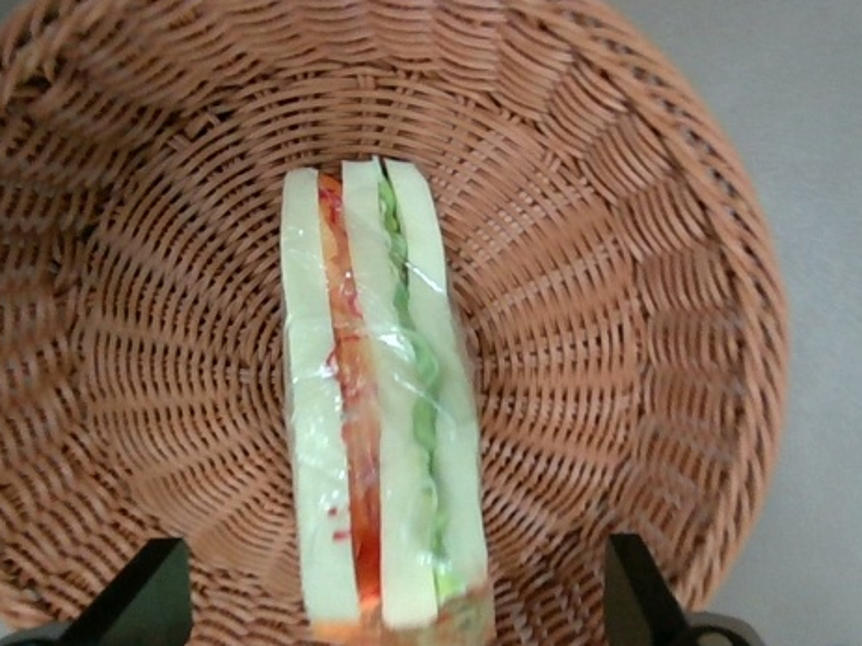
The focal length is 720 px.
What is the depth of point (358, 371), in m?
0.19
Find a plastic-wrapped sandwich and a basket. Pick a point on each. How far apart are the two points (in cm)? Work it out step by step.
Plastic-wrapped sandwich: pixel (380, 393), depth ≈ 19.1 cm
Basket: pixel (86, 378), depth ≈ 28.1 cm
Offset across the image ≈ 12.9 cm
Depth offset = 28.1 - 19.1 = 9.0 cm
Straight-line distance = √(offset across the image² + depth offset²) = √(12.9² + 9.0²) = 15.7 cm
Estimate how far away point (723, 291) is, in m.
0.23
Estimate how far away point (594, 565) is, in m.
0.28
